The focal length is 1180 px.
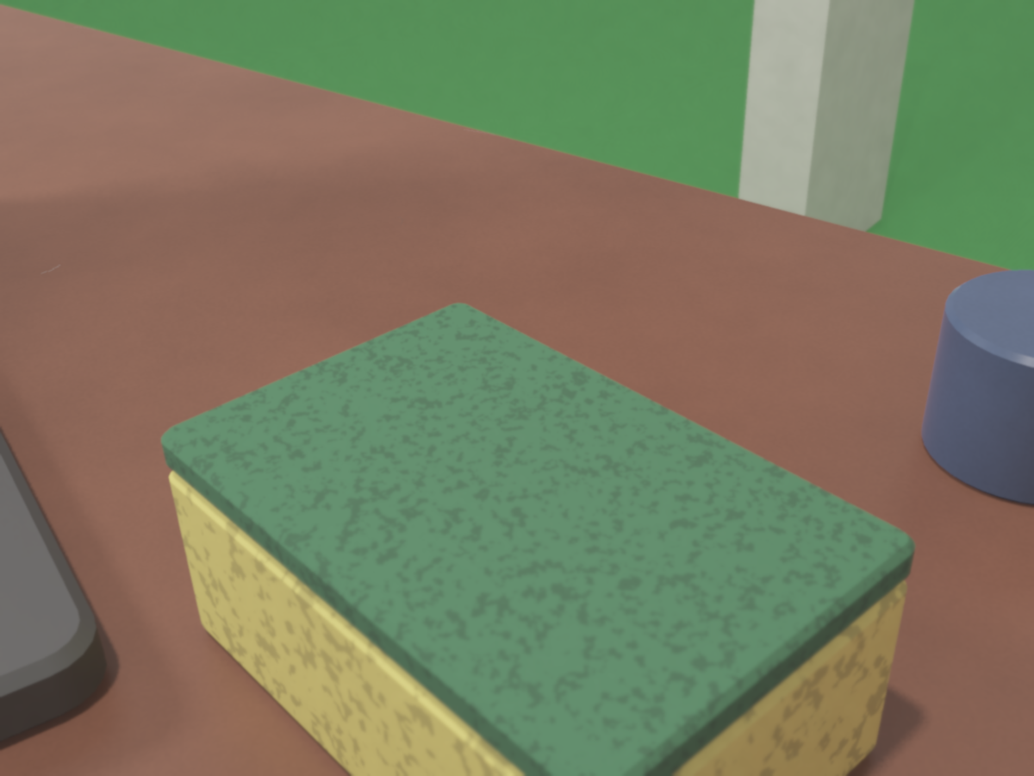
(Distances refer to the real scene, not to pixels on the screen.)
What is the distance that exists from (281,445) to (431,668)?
0.165 ft

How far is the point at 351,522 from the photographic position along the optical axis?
0.157 meters

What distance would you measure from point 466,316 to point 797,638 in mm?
89

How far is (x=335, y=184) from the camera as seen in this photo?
1.174 feet

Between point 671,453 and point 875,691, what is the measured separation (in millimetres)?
42

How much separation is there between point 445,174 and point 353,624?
0.235m

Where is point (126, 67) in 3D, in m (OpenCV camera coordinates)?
(-0.153, -0.125, 0.462)

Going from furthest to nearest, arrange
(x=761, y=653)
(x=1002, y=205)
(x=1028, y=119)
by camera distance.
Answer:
(x=1028, y=119) > (x=1002, y=205) > (x=761, y=653)

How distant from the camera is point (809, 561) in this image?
0.486 feet

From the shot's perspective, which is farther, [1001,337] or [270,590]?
[1001,337]

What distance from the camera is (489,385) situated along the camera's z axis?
0.606 ft

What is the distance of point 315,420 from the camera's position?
0.178 meters

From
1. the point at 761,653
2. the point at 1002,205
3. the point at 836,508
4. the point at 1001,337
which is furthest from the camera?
the point at 1002,205

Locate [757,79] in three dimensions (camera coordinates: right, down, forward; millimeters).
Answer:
(418, -534, 2053)

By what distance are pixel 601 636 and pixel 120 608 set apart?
0.101 metres

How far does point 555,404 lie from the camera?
180mm

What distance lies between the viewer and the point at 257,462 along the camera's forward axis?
169 mm

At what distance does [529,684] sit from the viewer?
13.2 centimetres

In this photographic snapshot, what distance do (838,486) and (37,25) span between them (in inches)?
17.16

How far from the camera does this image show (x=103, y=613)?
20.1cm

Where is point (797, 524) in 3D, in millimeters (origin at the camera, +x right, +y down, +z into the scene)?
(37, 18, 154)

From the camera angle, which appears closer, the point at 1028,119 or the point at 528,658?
the point at 528,658
